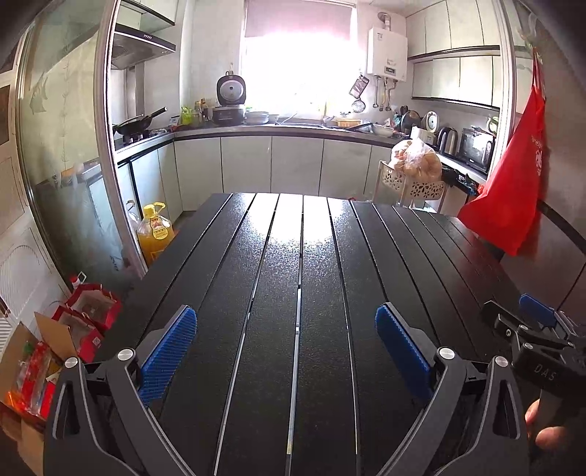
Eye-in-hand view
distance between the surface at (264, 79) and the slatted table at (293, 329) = 2.204 m
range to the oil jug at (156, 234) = 0.811 m
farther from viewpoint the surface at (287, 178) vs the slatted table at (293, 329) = the surface at (287, 178)
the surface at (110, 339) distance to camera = 0.196 m
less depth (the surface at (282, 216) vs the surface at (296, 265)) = the surface at (296, 265)
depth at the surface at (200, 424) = 0.143 m
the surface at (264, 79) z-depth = 1.679 m
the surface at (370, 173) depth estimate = 1.701 m
